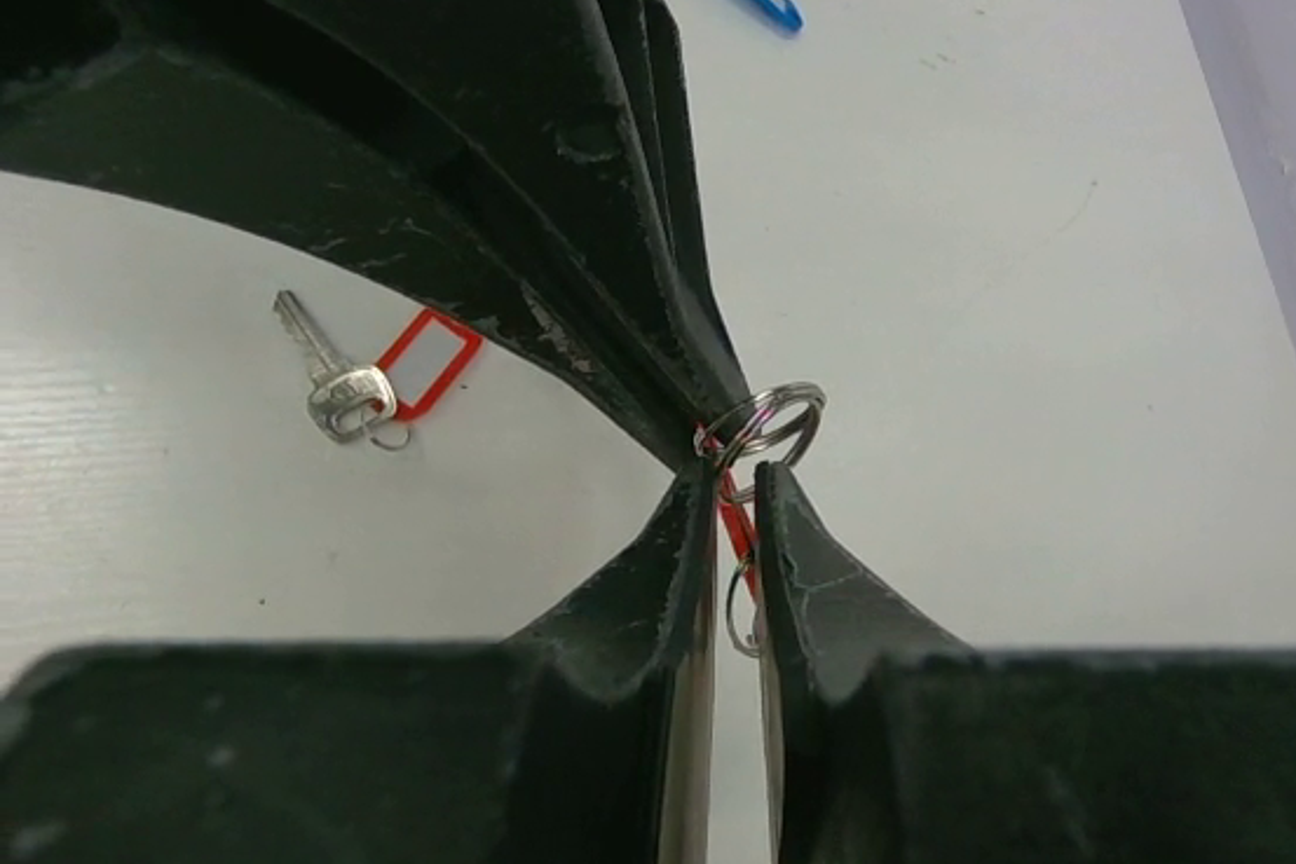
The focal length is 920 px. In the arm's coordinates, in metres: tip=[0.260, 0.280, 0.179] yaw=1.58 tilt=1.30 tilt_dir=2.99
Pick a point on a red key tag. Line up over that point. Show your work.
Red key tag: at (434, 347)
Spot straight below the gripper: (476, 596)
Error right in the picture ≈ -0.022 m
Error up in the picture ≈ 0.080 m
Picture right, in the arm's axes = (cos(yaw), sin(yaw)) = (cos(1.58), sin(1.58)) = (-0.009, 1.000)
Picture up, in the arm's axes = (-sin(yaw), cos(yaw)) = (-1.000, -0.009)
Move = error right · picture right + error up · picture up = -0.022 · (-0.009, 1.000) + 0.080 · (-1.000, -0.009) = (-0.080, -0.023) m
Target = tip + move = (0.260, 0.280) + (-0.080, -0.023) = (0.180, 0.257) m
Distance to move = √((-0.080)² + (-0.023)²) = 0.083 m
Lined up before the move (within 0.02 m)? 0.083 ≥ 0.02, so no
